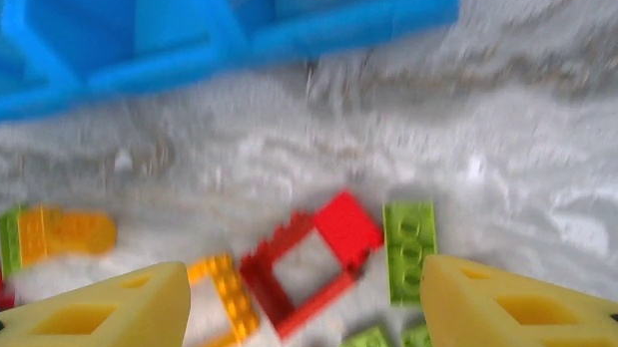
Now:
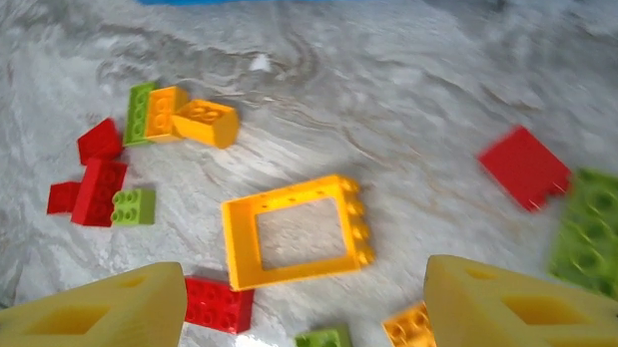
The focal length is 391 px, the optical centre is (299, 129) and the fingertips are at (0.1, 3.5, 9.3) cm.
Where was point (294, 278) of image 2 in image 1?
out of view
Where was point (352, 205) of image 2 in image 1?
[231, 280]
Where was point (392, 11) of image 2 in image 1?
[227, 86]
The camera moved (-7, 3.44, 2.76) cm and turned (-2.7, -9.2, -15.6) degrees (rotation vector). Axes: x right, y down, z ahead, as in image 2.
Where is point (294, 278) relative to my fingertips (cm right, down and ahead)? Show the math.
Same point in image 1: out of view, so can't triangulate
Depth by eye ≈ 27.1 cm
Right of the camera = (x − centre x) × depth ÷ focal length = (294 − 299) × 27.1 ÷ 391 = -0.3 cm
Down from the camera = (y − centre y) × depth ÷ focal length = (278 − 129) × 27.1 ÷ 391 = 10.3 cm
From the fingertips = (right, down, depth) − fingertips = (-0.3, 10.3, 27.1) − (0.1, 3.5, 9.3) = (-0.4, 6.8, 17.8) cm
Would the fingertips close on that exact spot? no
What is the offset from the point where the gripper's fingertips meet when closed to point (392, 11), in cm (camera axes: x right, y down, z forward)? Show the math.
Same point in image 1: (227, 86)
Lens distortion: small
With the camera's turn undone = (227, 86) rotated by (2.7, 9.2, 15.6) degrees = (306, 59)
Shift in x = 306 − 392 = -86 px
Pixels from centre = 306 − 299 = 7 px
Depth = (focal length × move right − pixels from centre × move ahead) ÷ shift = (391 × (-7) − 7 × 2.76) ÷ (-86) = (-2737 − 19.32) ÷ (-86) = -2756.32 ÷ (-86) = 32.1 cm
Right of the camera = (x − centre x) × depth ÷ focal length = (392 − 299) × 32.1 ÷ 391 = 7.6 cm
Down from the camera = (y − centre y) × depth ÷ focal length = (11 − 129) × 32.1 ÷ 391 = -9.7 cm
From the fingertips = (right, down, depth) − fingertips = (7.6, -9.7, 32.1) − (0.1, 3.5, 9.3) = (7.5, -13.2, 22.8) cm
Would the fingertips close on that exact spot? no
